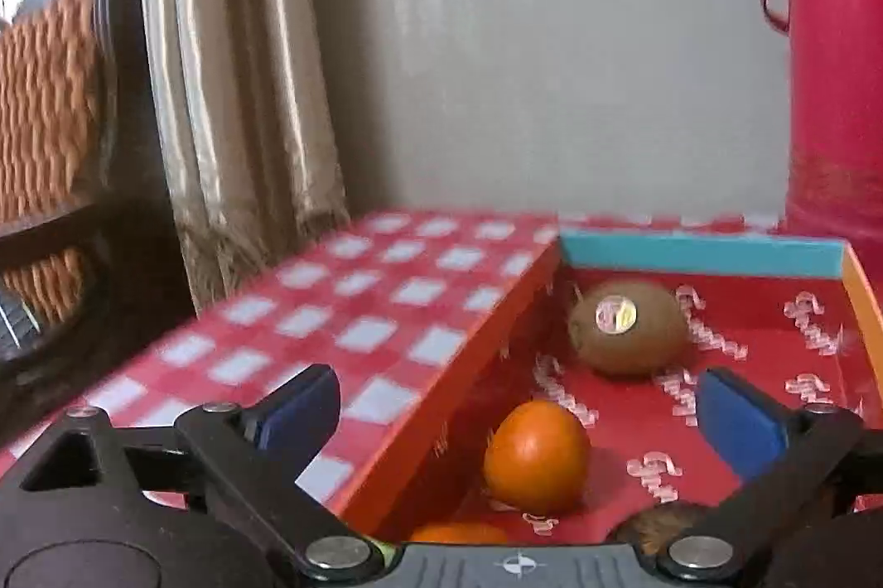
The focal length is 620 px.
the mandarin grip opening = 39 millimeters
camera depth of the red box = 216 millimeters
